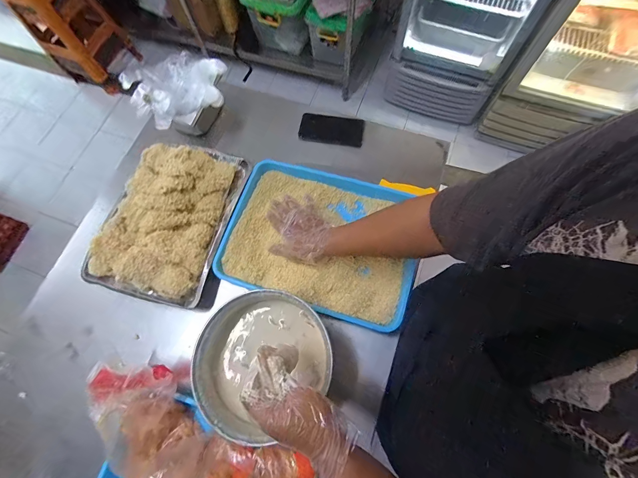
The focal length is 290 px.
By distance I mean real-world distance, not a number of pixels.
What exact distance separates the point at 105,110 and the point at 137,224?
1620 millimetres

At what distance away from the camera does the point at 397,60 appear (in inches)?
59.56

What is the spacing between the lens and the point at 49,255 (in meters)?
1.54

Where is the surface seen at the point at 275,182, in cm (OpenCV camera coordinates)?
(-10.5, -13.6, 70.5)

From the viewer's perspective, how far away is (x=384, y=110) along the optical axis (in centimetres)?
178.0

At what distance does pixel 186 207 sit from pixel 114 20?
1.86 m

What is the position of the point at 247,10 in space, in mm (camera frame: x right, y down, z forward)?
(-370, -1185, 1511)

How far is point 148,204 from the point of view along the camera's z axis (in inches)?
25.33

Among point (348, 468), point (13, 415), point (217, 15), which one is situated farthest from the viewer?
point (217, 15)

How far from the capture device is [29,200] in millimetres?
1736

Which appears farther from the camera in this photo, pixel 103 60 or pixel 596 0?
pixel 103 60

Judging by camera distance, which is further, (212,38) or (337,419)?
(212,38)

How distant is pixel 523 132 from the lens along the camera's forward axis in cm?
151.9

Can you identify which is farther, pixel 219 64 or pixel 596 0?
pixel 596 0

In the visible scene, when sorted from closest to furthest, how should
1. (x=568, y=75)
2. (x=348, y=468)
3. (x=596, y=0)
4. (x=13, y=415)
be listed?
1. (x=348, y=468)
2. (x=13, y=415)
3. (x=596, y=0)
4. (x=568, y=75)

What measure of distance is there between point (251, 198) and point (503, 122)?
148.7 centimetres

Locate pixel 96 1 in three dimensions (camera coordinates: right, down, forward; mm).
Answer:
(-1250, -1333, 1640)

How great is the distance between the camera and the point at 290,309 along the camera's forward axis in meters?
0.57

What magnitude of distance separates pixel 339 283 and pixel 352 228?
136 mm

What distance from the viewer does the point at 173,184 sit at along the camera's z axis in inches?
24.96

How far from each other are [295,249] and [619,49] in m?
1.52

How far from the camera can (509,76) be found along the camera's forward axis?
135.6 cm

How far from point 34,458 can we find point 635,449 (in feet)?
2.95
